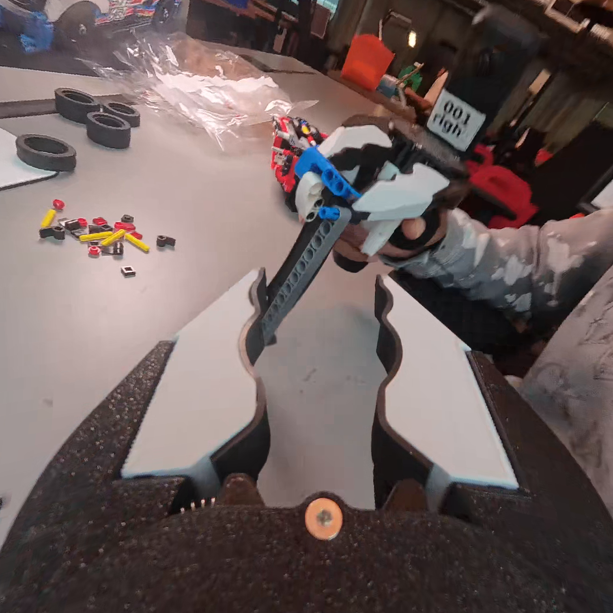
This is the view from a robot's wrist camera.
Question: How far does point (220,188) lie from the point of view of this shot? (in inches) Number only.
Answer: 16.5

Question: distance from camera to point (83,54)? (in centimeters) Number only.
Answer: 49.3

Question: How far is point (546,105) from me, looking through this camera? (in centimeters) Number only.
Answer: 453.2

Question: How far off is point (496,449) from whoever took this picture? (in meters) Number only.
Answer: 0.064

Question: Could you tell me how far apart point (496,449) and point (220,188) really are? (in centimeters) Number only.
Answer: 42.4

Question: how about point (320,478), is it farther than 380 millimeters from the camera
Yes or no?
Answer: no

